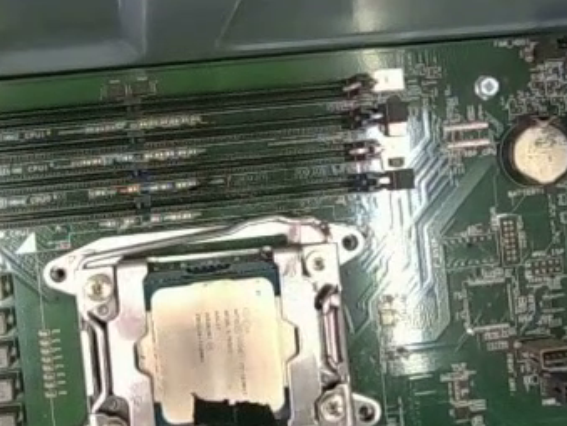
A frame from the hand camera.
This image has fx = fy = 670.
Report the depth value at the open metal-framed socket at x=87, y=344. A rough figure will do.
20 cm
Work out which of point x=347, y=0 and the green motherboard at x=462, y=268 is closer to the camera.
point x=347, y=0
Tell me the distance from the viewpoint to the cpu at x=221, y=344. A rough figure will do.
21 cm
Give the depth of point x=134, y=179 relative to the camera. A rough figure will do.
21 cm
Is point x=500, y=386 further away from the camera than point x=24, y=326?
yes
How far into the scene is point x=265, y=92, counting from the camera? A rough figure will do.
22 cm
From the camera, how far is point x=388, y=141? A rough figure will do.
22 cm
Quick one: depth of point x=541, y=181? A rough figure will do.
23 cm
